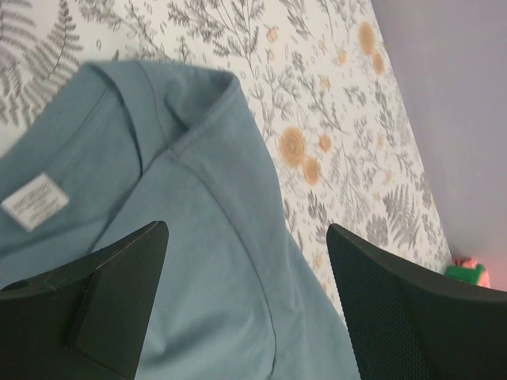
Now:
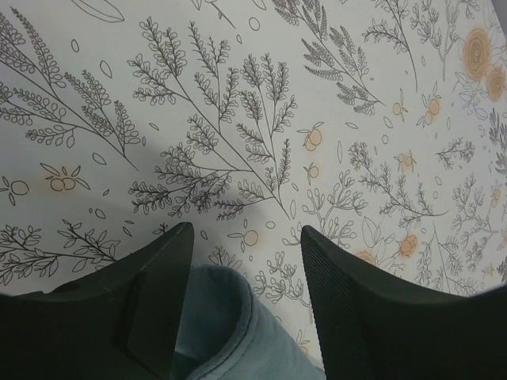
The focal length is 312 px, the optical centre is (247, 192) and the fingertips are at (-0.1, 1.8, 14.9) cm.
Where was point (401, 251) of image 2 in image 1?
[320, 144]
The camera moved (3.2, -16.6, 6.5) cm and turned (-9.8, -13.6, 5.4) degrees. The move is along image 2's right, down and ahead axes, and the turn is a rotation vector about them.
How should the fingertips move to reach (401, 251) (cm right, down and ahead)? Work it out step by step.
Match in image 1: (320, 144)
Lens distortion: small
Without the rotation = (320, 144) rotated by (9.8, 13.6, -5.4) degrees = (402, 68)
Disparity in y = 68 - 251 = -183 px
Pixels from centre = 68 - 192 = -124 px
Depth = (focal length · move down - pixels from centre · move ahead) / disparity = (312 · (-16.6) - (-124) · 6.5) / (-183) = (-5179.2 - (-806)) / (-183) = -4373.2 / (-183) = 23.9 cm
Right of the camera = (x - centre x) · depth / focal length = (401 - 247) · 23.9 / 312 = 11.8 cm
Down from the camera = (y - centre y) · depth / focal length = (251 - 192) · 23.9 / 312 = 4.5 cm
Offset = (right, down, depth) - fingertips = (11.8, 4.5, 23.9) - (-0.1, 1.8, 14.9) = (11.9, 2.7, 9.0) cm
Would closing now pinch that exact spot? no
